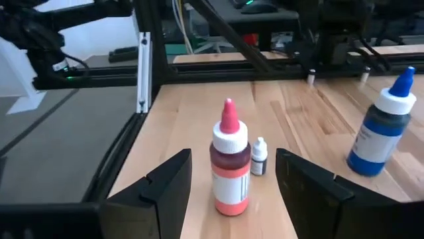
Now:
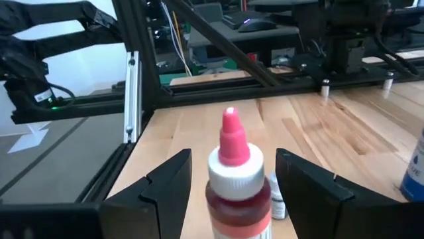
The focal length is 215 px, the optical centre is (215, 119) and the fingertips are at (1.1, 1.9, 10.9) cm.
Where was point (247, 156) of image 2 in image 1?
[237, 130]
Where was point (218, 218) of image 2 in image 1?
[215, 163]
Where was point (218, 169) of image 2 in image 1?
[219, 134]
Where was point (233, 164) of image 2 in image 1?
[229, 132]
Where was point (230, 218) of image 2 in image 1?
[223, 163]
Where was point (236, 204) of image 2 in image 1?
[228, 156]
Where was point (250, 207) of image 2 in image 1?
[236, 158]
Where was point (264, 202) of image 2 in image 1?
[245, 157]
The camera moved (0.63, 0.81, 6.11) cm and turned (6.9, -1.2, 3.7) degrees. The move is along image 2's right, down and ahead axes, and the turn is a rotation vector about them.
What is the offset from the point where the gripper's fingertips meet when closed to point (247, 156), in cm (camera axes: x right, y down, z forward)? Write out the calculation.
In image 1: (237, 130)
Lens distortion: small
Corrected for the turn = (237, 130) rotated by (-6.9, 1.2, -3.7) degrees = (243, 155)
Disparity in x = 243 − 247 = -4 px, too small to triangulate
Estimated depth ≈ 9.7 cm
Right of the camera = (x − centre x) × depth ÷ focal length = (247 − 215) × 9.7 ÷ 215 = 1.4 cm
Down from the camera = (y − centre y) × depth ÷ focal length = (156 − 119) × 9.7 ÷ 215 = 1.7 cm
From the fingertips = (right, down, depth) − fingertips = (1.4, 1.7, 9.7) − (1.1, 1.9, 10.9) = (0.3, -0.2, -1.2) cm
Between the fingers? yes
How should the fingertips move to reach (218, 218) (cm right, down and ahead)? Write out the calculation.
In image 1: (215, 163)
Lens distortion: small
Corrected for the turn = (215, 163) rotated by (-6.9, 1.2, -3.7) degrees = (223, 191)
Disparity in y = 191 − 218 = -27 px
Pixels from centre = 191 − 119 = 72 px
Depth = (focal length × move down − pixels from centre × move ahead) ÷ disparity = (215 × 0.81 − 72 × 6.11) ÷ (-27) = (174.15 − 439.92) ÷ (-27) = -265.77 ÷ (-27) = 9.8 cm
Right of the camera = (x − centre x) × depth ÷ focal length = (218 − 215) × 9.8 ÷ 215 = 0.1 cm
Down from the camera = (y − centre y) × depth ÷ focal length = (218 − 119) × 9.8 ÷ 215 = 4.5 cm
From the fingertips = (right, down, depth) − fingertips = (0.1, 4.5, 9.8) − (1.1, 1.9, 10.9) = (-1.0, 2.6, -1.1) cm
Between the fingers? no
